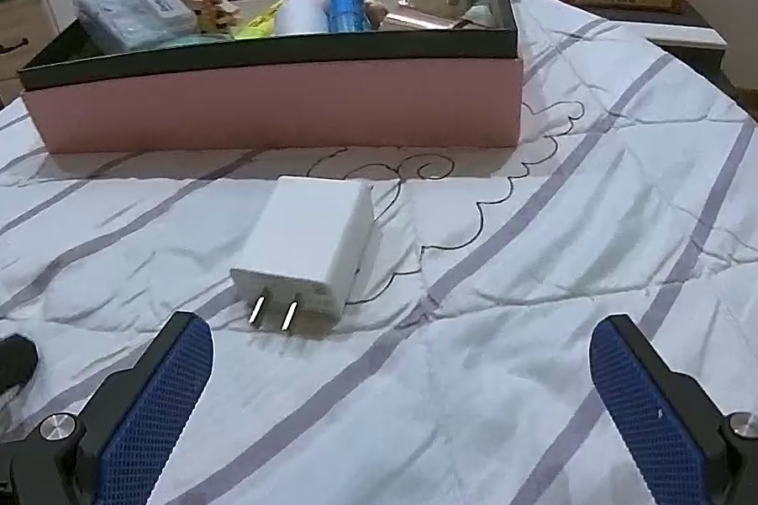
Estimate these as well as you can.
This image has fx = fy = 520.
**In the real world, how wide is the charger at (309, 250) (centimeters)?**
4.1cm wide.

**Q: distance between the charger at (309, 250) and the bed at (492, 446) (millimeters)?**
~88mm

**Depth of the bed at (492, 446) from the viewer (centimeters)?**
13.2cm or so.

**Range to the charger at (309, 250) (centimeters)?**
It's about 17.5cm away.

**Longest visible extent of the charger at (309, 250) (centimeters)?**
About 5.9cm, I think.

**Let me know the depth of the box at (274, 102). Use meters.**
Roughly 0.236m from the viewpoint.

